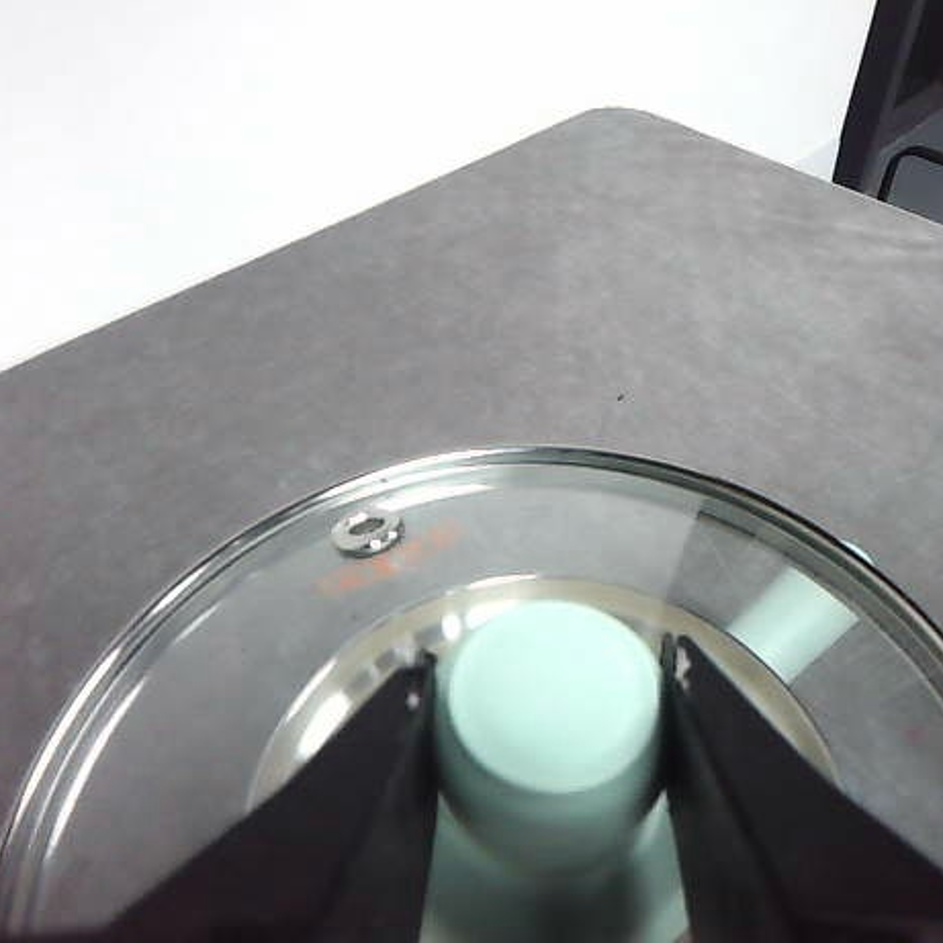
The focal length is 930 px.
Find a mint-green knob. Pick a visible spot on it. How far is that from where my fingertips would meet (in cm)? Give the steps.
Where the fingertips would meet: pixel (550, 640), depth ≈ 13.3 cm
Mint-green knob: pixel (547, 706), depth ≈ 10.4 cm
Forward = object depth − fingertip depth = 10.4 − 13.3 = -2.9 cm
Right of the fingertips ≈ 0.0 cm
Down from the fingertips ≈ 0.1 cm
Straight-line distance = √(forward² + right² + down²) = √((-2.9)² + 0.0² + 0.1²) = 2.9 cm
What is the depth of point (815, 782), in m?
0.085
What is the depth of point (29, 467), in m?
0.502
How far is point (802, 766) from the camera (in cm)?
8.8
